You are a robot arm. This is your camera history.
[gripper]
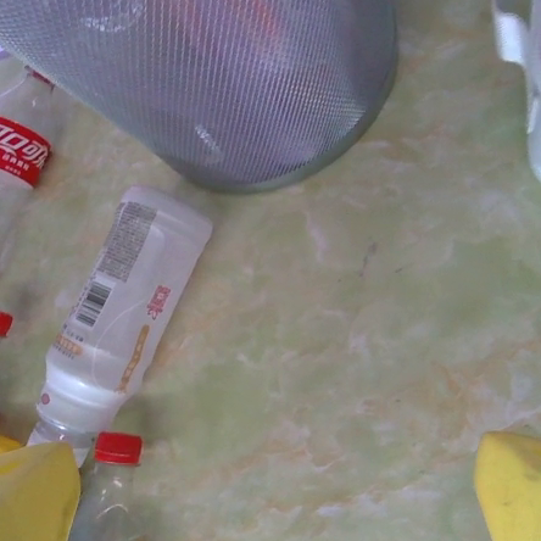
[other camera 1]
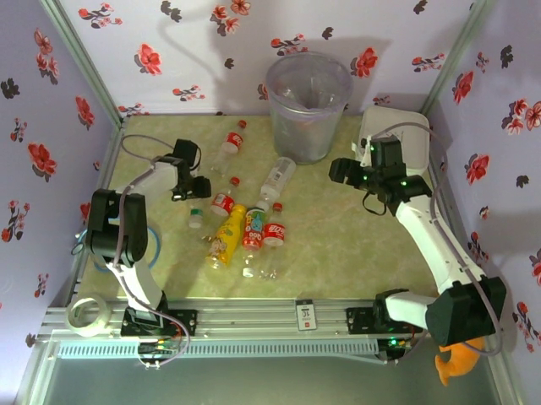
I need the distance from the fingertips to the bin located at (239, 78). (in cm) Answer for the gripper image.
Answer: 19.3 cm
